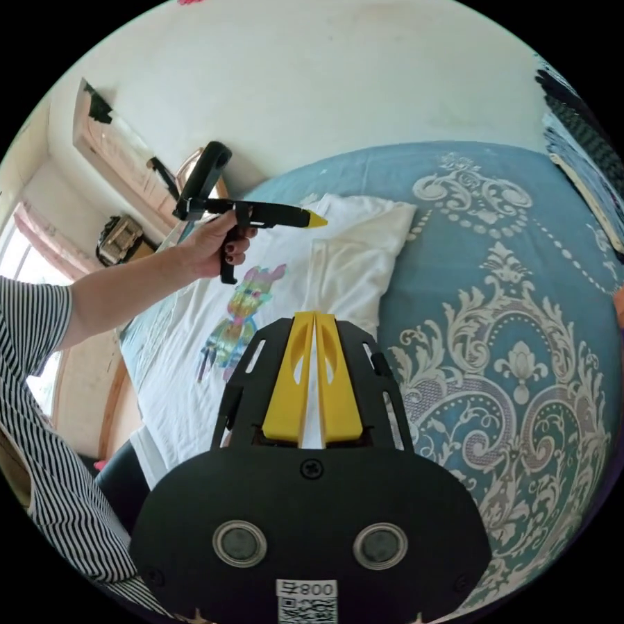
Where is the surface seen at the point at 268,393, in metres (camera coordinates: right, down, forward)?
(-0.017, 0.031, 0.069)

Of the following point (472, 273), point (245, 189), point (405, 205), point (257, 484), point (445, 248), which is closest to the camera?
point (257, 484)

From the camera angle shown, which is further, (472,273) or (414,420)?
(472,273)

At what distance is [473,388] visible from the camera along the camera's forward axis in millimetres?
129

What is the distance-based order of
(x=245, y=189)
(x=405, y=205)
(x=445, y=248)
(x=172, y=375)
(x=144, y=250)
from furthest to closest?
(x=144, y=250), (x=245, y=189), (x=172, y=375), (x=405, y=205), (x=445, y=248)

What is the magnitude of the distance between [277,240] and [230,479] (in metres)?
0.419

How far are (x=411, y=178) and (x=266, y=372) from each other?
0.444 meters

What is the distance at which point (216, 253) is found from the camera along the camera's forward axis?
0.246 m

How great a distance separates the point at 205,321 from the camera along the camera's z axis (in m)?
0.381

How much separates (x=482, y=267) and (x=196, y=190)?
1.197 ft

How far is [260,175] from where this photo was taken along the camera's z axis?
75.3 cm

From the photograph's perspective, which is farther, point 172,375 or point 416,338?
point 172,375

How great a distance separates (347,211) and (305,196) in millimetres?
193

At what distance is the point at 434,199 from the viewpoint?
0.262 meters

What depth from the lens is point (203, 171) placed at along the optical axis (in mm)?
186

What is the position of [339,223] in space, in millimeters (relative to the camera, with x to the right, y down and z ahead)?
(49, -161, 330)

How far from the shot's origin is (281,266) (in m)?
0.345

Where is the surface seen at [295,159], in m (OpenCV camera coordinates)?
(-0.066, -0.599, 0.634)

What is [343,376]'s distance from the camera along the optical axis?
0.251 feet

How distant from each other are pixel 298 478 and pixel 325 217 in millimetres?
393

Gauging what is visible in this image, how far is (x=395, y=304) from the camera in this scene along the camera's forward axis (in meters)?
0.209

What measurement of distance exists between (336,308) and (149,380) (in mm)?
533

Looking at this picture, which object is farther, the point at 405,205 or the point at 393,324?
the point at 405,205
